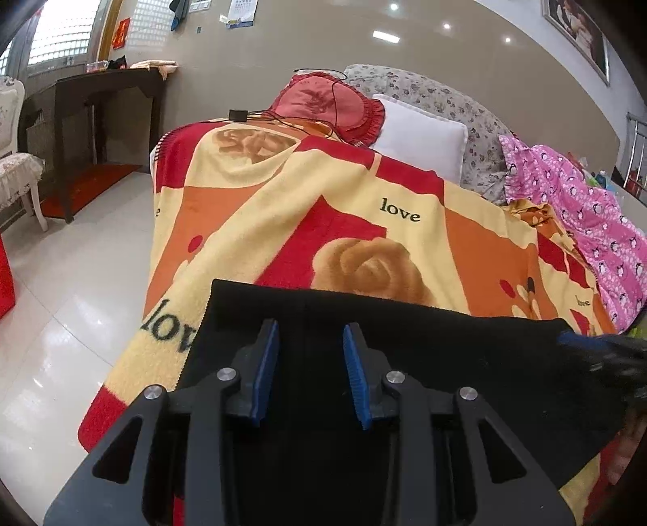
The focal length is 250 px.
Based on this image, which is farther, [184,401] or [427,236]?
[427,236]

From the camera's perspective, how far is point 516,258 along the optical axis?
0.275 metres

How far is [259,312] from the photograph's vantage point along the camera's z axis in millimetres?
117

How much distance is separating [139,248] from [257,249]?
1.001 m

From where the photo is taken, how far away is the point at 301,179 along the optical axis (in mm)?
264

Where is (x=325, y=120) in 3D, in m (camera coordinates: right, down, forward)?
(0.051, -0.495, 0.755)

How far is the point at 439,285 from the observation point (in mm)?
201

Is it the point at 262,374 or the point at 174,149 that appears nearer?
the point at 262,374

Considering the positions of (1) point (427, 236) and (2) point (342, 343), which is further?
(1) point (427, 236)

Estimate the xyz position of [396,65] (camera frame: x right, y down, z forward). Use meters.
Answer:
(0.439, -1.016, 0.913)

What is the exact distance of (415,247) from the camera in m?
0.243

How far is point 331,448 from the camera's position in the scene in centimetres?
8.6

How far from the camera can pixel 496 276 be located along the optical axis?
0.239m

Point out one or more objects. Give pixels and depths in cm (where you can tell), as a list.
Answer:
- pink quilt (586, 210)
- white chair (15, 161)
- white pillow (420, 138): 73.1 cm
- dark desk (74, 93)
- red cushion (327, 109): 75.6 cm

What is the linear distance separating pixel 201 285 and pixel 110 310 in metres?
0.816

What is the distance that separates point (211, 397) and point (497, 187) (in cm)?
118.6

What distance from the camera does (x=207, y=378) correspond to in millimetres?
74

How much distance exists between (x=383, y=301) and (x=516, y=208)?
0.905 m
